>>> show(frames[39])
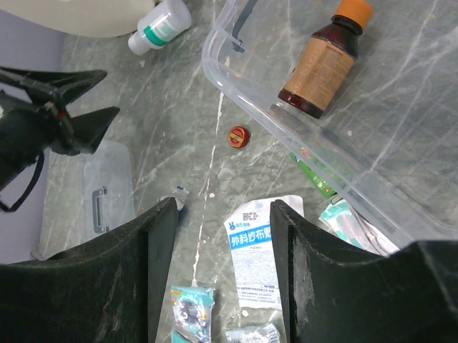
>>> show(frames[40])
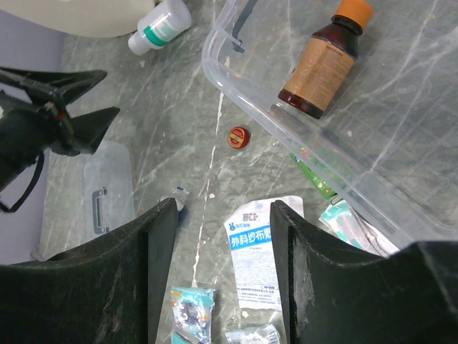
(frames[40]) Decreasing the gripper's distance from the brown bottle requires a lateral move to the right.
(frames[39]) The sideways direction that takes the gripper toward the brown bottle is right.
